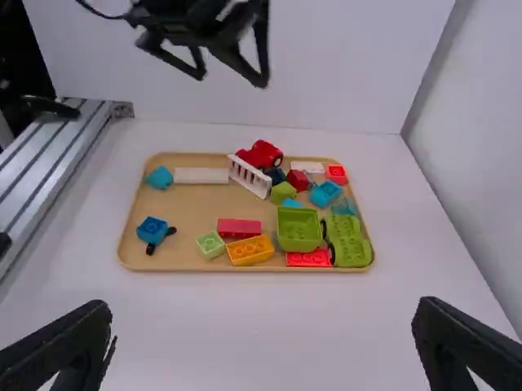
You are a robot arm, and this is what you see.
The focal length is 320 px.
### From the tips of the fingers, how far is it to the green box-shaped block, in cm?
39.7 centimeters.

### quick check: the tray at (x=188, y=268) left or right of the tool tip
Left.

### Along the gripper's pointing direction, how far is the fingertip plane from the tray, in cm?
28.5 centimeters.

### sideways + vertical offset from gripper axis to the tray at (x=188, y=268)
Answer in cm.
Left by 10.4 centimeters; down by 20.6 centimeters.

